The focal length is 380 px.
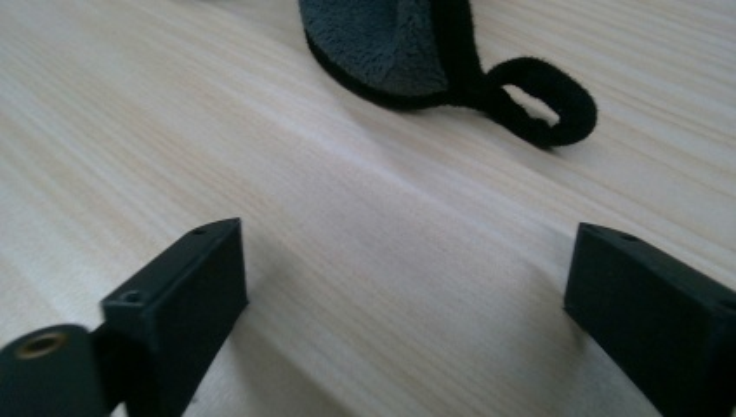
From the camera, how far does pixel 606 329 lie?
74 mm

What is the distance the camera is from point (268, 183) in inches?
4.56

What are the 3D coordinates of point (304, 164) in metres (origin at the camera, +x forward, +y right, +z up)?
(0.119, -0.020, 0.014)

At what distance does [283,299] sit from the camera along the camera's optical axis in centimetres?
9.9

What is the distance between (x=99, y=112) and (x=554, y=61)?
0.164m

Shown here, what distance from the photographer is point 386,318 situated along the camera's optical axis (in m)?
0.097

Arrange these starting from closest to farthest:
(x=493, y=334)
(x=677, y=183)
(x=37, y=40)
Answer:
(x=493, y=334) → (x=677, y=183) → (x=37, y=40)

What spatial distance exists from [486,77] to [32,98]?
0.154m

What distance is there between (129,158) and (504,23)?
14.7 centimetres

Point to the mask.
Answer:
(391, 47)

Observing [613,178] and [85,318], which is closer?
[85,318]

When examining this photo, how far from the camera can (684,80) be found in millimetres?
138

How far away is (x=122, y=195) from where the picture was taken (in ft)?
0.370

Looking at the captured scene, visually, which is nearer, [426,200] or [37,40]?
[426,200]

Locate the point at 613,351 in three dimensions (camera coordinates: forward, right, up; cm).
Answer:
(7.3, 4.8, -2.8)

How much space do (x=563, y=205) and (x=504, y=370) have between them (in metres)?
0.052

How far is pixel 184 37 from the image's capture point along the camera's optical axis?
0.476ft

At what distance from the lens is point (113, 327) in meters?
0.054
